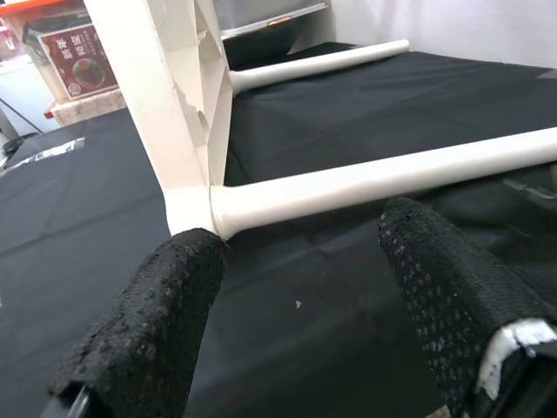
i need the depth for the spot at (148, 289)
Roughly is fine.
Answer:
roughly 7 centimeters
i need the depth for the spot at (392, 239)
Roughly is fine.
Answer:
roughly 10 centimeters
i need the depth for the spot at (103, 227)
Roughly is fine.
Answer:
roughly 38 centimeters
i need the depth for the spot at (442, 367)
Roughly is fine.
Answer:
roughly 7 centimeters
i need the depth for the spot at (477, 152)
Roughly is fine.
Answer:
roughly 28 centimeters
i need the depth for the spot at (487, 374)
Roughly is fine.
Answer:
roughly 6 centimeters
